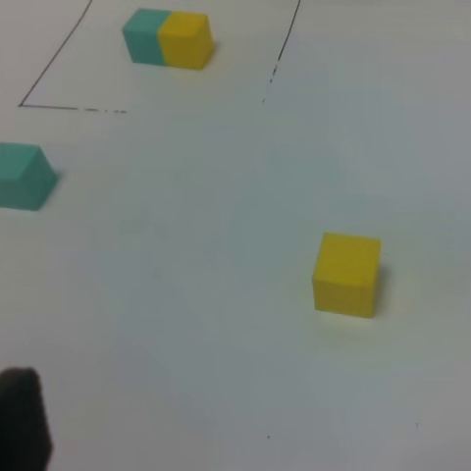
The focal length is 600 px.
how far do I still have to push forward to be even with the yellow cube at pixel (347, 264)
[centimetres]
Roughly 25 centimetres.
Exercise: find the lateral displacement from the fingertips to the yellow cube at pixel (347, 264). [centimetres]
Right 6 centimetres.
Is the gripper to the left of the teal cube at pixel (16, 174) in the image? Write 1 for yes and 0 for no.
0
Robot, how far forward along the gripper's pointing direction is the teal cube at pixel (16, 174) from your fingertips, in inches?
Roughly 14 inches.
